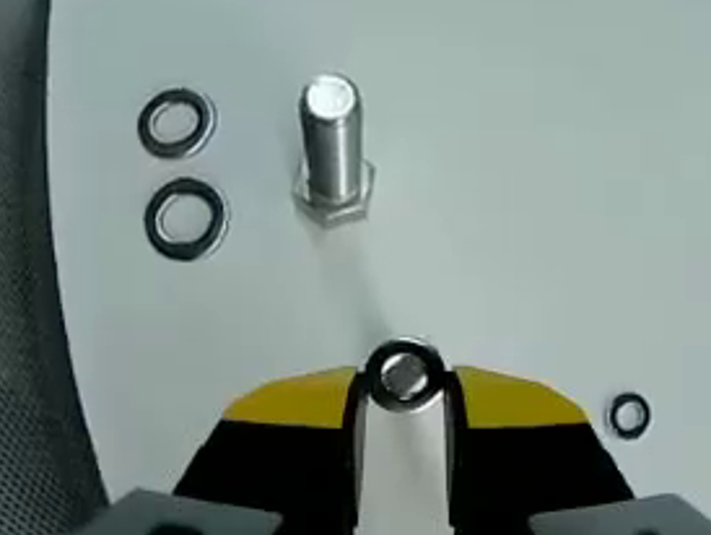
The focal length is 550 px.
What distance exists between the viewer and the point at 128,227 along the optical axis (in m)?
0.22

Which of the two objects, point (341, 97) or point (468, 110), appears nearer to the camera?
point (341, 97)

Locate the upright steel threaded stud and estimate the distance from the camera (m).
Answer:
[333,146], 0.168 m

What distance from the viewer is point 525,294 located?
0.684 feet

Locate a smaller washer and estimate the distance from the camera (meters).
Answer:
(631, 419), 0.192 meters

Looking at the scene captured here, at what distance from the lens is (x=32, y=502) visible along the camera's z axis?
0.591ft

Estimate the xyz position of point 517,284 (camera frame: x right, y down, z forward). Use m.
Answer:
(0.063, 0.008, 0.210)

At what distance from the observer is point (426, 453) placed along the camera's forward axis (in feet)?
0.62

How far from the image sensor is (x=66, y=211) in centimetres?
21.7

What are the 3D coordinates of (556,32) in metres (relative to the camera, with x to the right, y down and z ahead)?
(0.104, -0.118, 0.250)

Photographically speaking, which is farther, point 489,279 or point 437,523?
point 489,279

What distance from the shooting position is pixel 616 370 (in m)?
0.20

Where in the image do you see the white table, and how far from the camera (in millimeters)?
[686,35], 252 millimeters

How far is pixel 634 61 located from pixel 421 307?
17.3 cm

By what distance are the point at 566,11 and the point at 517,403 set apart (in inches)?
9.35

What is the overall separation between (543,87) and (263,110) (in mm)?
132

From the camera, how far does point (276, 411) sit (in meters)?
0.10

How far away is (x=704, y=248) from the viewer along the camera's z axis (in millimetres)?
214

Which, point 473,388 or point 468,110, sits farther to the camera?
point 468,110

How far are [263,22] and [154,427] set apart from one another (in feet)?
0.63
